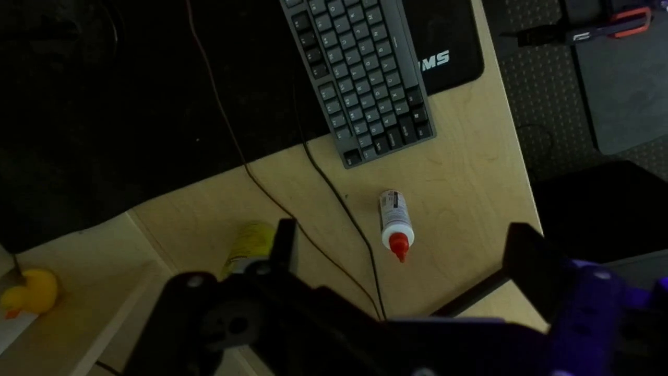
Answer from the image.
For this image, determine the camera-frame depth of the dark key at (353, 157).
0.507 m
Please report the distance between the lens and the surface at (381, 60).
0.463 m
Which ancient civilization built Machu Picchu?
The Inca.
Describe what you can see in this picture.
A dim view from above shows a light wooden desk with a keyboard on a black mat, a white bottle with a red tip, some thin cables and a yellow duck off to one side, with dark gripper parts along the bottom.
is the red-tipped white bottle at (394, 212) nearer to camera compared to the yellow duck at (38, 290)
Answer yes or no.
Yes
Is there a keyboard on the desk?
Yes, there is.
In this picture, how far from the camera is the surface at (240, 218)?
0.600 m
